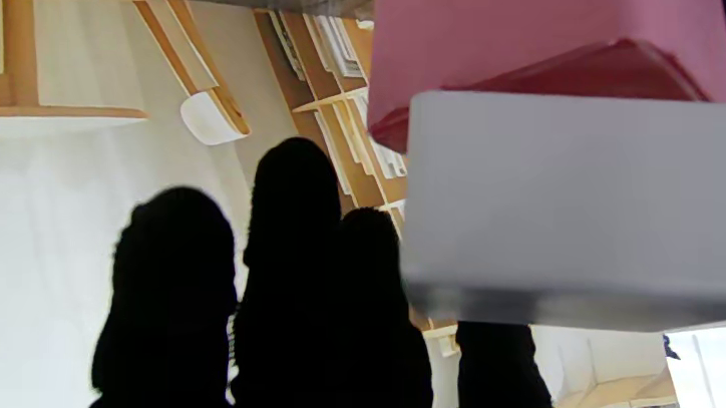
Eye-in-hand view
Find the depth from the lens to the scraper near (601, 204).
7 cm
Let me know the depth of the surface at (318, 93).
53 cm
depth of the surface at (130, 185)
40 cm
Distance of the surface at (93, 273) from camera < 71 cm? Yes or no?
Yes
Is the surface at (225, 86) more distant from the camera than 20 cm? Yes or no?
Yes
